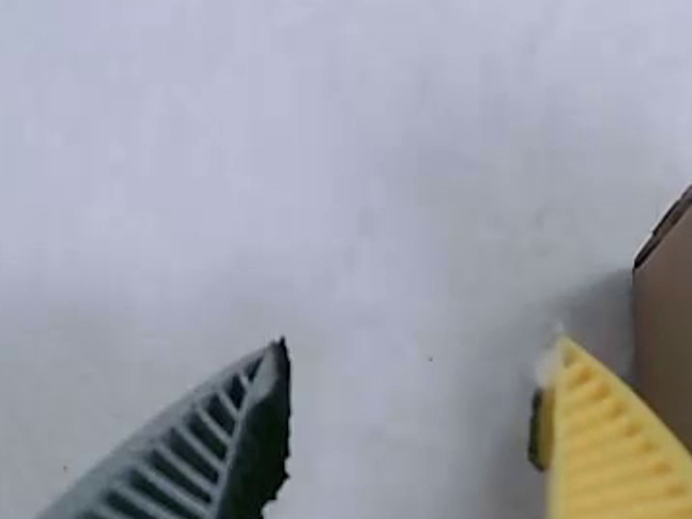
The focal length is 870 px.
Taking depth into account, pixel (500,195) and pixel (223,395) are 11.1 centimetres apart.
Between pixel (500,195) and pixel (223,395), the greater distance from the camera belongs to pixel (500,195).
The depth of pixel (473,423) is 19.5 centimetres.
